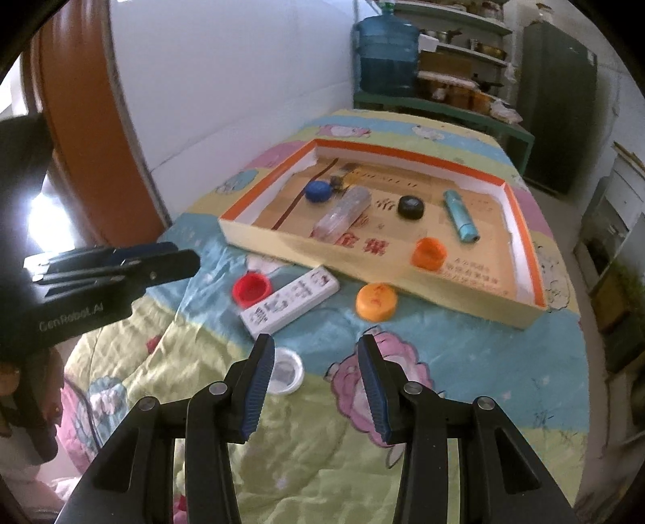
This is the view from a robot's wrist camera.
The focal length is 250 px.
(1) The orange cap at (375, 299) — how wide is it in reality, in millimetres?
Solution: Somewhere near 30 millimetres.
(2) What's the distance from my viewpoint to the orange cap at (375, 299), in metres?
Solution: It's about 0.176 metres away.
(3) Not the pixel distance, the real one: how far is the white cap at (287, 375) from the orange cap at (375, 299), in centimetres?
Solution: ~8.1 centimetres
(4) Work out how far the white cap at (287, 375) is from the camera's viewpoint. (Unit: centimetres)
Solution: Maybe 15.4 centimetres.
